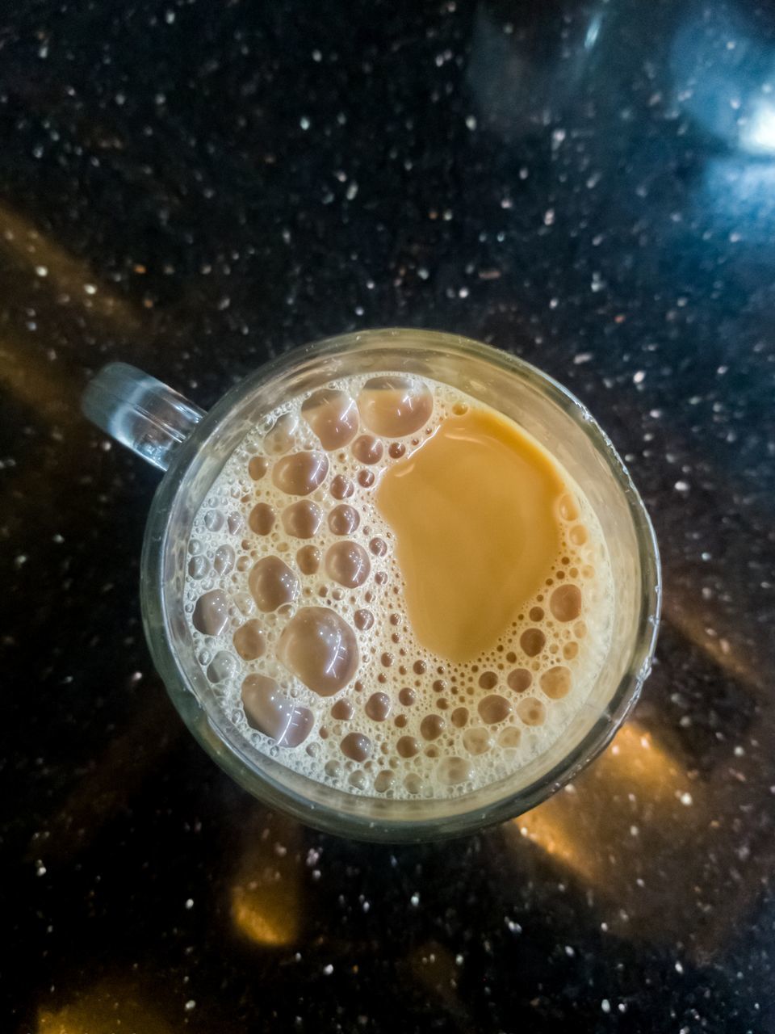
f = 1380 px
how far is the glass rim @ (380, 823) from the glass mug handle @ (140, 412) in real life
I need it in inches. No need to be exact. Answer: 3 in
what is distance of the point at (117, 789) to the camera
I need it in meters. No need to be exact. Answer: 0.25 m, roughly.
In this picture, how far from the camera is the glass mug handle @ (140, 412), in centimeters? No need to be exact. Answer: 23 cm or so.
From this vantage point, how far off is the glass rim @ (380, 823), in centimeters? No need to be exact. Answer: About 22 cm from the camera.
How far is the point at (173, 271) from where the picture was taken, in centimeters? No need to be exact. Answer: Close to 26 cm.
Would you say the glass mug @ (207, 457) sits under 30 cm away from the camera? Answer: yes
